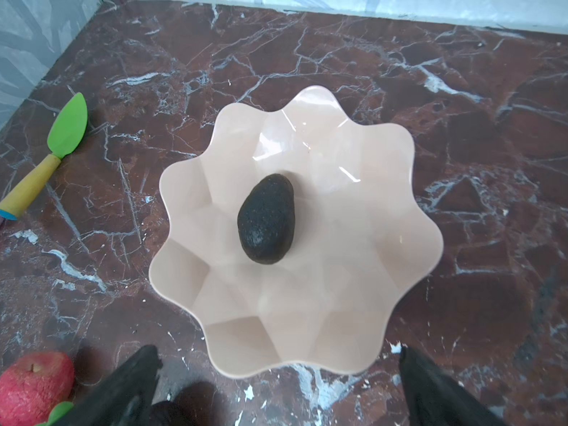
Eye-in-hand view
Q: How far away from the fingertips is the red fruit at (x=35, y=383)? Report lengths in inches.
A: It measures 11.0 in.
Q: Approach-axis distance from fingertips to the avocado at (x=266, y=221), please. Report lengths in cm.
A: That'd be 13.5 cm.
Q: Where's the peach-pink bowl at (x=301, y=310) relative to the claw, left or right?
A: Pretty sure it's right.
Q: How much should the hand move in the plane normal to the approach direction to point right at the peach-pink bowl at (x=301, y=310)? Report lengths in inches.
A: Move 1.0 in to the right and 3.4 in down.
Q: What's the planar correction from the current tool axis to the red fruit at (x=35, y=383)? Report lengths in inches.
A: Aligning the claw with the red fruit at (x=35, y=383) in the gripper frame takes 8.8 in to the left and 5.7 in down.
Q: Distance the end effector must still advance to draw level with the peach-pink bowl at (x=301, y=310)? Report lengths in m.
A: Something like 0.103 m.
